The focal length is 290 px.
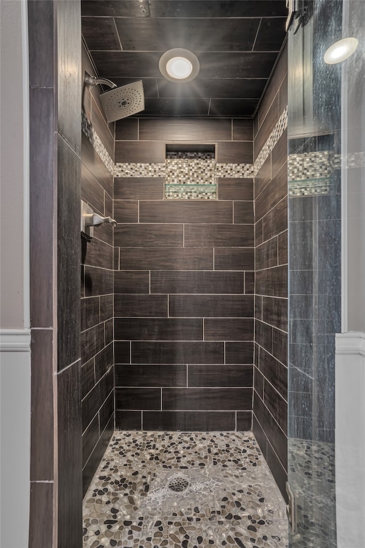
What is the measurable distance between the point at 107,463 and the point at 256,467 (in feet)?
2.95

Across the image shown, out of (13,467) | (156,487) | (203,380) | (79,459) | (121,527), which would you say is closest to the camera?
(13,467)

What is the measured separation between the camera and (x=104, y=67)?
1742 mm

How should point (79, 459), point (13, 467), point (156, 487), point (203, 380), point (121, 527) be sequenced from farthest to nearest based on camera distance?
point (203, 380), point (156, 487), point (121, 527), point (79, 459), point (13, 467)

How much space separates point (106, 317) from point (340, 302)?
1.65 meters

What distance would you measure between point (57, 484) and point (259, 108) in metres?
2.33

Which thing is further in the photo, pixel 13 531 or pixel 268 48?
pixel 268 48

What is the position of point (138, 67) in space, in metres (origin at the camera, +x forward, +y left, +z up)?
(1.73, 0.27, 1.24)

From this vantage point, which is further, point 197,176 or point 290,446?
point 197,176

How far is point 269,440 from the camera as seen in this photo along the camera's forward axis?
5.68ft

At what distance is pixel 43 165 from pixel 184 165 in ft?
5.49

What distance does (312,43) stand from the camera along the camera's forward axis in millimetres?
721

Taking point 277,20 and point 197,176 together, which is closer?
point 277,20

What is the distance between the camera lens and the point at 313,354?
28.1 inches

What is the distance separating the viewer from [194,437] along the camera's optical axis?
2066 millimetres

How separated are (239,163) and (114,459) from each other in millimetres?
2215

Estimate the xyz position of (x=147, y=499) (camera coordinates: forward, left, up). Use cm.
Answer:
(146, 18, -114)

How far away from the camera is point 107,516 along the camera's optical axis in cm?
136

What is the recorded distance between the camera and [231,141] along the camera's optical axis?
220 cm

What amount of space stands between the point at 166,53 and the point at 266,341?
5.89ft

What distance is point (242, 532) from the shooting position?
1278 millimetres

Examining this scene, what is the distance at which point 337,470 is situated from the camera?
614 mm

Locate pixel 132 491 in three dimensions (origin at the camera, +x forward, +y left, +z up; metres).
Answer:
(1.51, 0.26, -1.14)
